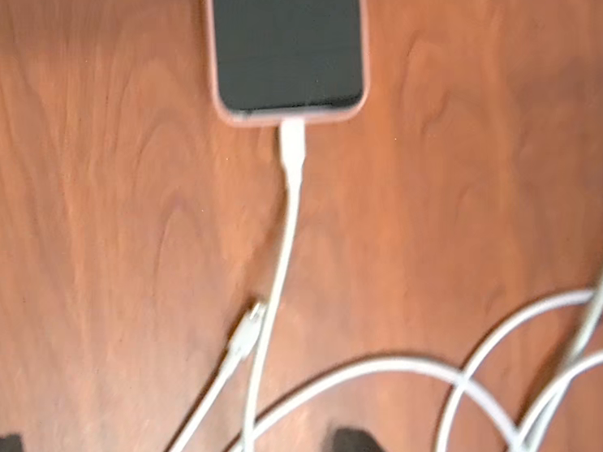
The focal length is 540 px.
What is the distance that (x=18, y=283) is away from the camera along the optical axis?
0.699 ft

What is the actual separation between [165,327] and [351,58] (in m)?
0.141

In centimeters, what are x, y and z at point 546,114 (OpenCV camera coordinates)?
(11.8, -5.5, 30.1)

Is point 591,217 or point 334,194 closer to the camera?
point 334,194

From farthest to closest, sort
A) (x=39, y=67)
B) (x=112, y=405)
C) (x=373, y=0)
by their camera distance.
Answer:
(x=373, y=0), (x=112, y=405), (x=39, y=67)

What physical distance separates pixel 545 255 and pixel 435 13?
0.127m

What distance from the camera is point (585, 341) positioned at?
0.319 m

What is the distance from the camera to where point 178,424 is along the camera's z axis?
249mm

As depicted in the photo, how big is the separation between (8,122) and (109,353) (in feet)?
0.333

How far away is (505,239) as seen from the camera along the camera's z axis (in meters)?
0.301

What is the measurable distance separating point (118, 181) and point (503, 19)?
202mm

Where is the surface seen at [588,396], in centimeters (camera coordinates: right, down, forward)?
(13.9, 7.7, 33.2)

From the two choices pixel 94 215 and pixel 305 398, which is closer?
pixel 94 215

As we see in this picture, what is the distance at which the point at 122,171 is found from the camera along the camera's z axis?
0.733 ft

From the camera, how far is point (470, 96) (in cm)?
28.3

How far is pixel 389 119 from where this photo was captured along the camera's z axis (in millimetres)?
268

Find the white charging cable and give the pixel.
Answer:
(290,182)

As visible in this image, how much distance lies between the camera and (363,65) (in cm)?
25.4
